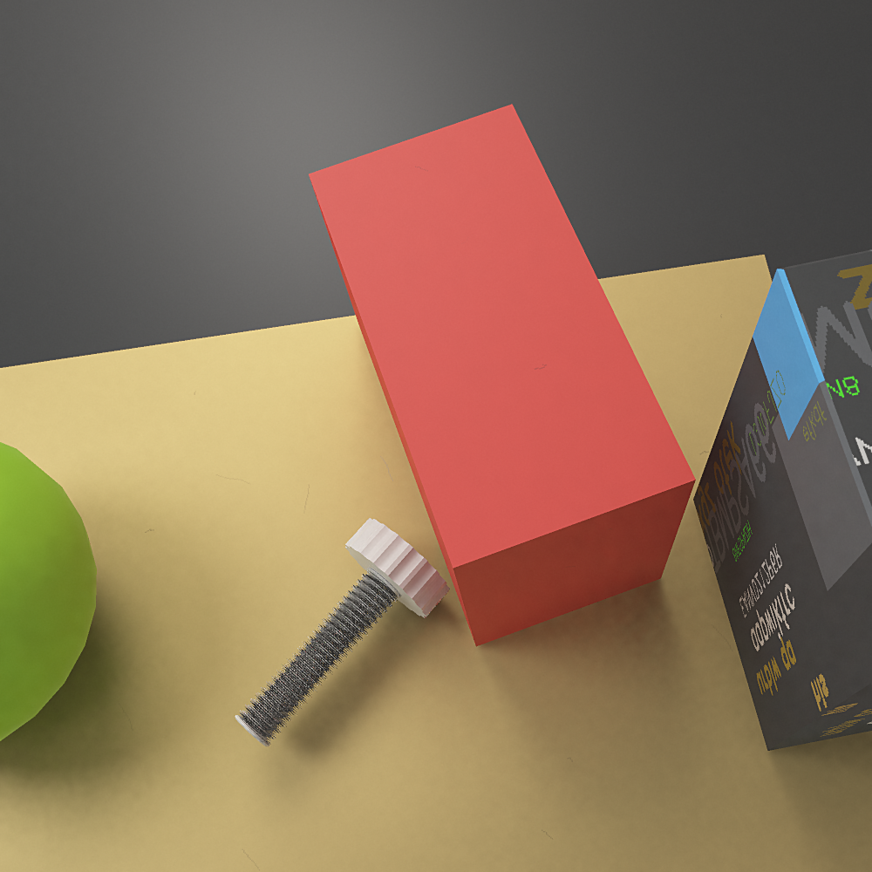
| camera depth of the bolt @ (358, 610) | 27.1 cm |
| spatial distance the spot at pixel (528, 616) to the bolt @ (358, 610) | 4.4 cm |
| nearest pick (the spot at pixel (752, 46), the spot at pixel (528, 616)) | the spot at pixel (528, 616) |
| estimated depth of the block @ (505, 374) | 23.2 cm |
